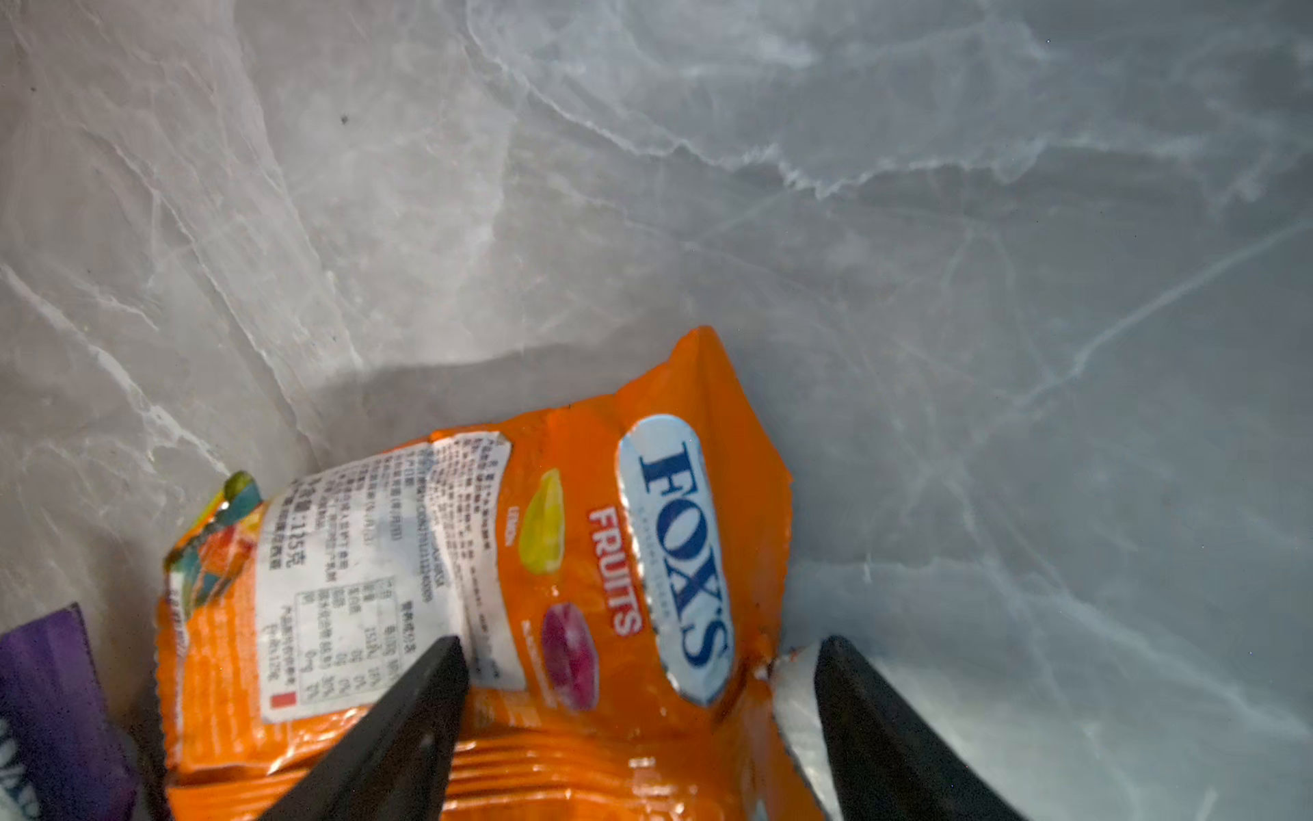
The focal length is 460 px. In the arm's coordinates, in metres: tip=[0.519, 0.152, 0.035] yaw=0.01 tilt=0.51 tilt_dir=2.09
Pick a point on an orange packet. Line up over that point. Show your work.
Orange packet: at (576, 534)
Going straight down, the gripper lands at: (635, 660)
Offset right in the image ≈ -0.005 m
Offset up in the image ≈ 0.030 m
Image right, in the arm's axes = (cos(yaw), sin(yaw)) = (cos(0.01), sin(0.01)) = (1.000, 0.010)
Image up, in the arm's axes = (-sin(yaw), cos(yaw)) = (-0.010, 1.000)
Move = offset right × image right + offset up × image up = -0.005 × (1.000, 0.010) + 0.030 × (-0.010, 1.000) = (-0.005, 0.030) m
Target = tip + move = (0.519, 0.152) + (-0.005, 0.030) = (0.514, 0.182) m
Length of the move = √((-0.005)² + 0.030²) = 0.030 m
Already lined up (within 0.02 m)? 0.030 ≥ 0.02, so no
